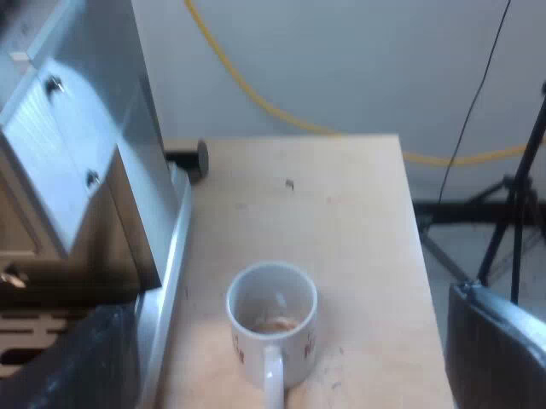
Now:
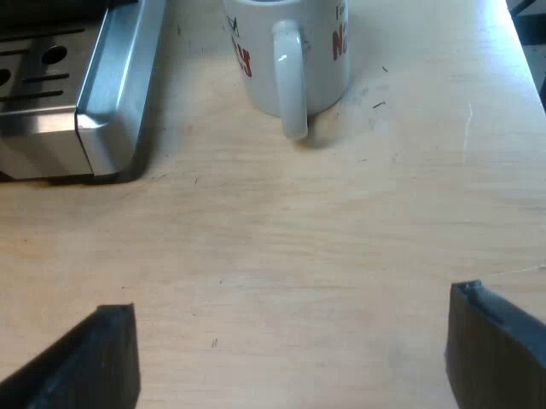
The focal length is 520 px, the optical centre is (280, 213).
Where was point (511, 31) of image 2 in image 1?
[433, 326]
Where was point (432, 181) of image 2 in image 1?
out of view
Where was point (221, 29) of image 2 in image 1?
[220, 299]
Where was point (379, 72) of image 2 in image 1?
[337, 352]
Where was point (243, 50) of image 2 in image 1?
[240, 350]
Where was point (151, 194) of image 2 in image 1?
out of view
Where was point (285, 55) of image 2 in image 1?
[271, 373]
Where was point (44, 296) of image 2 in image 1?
out of view
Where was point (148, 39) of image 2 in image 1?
[167, 317]
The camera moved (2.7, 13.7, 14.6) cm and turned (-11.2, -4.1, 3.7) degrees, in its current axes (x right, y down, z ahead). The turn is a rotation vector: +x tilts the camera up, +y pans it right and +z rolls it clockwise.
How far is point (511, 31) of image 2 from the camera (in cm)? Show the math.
Match in image 1: (433, 326)
Lens distortion: small
Corrected for the turn = (433, 326) rotated by (11.2, 4.1, -3.7) degrees = (474, 213)
Parallax in y = 213 − 31 = 182 px
Pixels from centre = 213 − 213 = 0 px
Depth = (focal length × move down − pixels from centre × move ahead) / parallax = (520 × 13.7 − 0 × 14.6) / 182 = (7124 − 0) / 182 = 7124 / 182 = 39.1 cm
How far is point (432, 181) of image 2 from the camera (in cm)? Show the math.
Match in image 1: out of view, so can't triangulate
Depth by eye ≈ 33.3 cm
